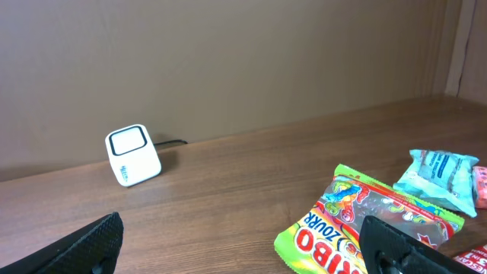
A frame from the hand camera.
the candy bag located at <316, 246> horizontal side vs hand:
right
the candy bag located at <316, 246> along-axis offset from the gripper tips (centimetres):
10.7
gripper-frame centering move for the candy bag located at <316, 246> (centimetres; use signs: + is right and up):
(7.5, -13.3)
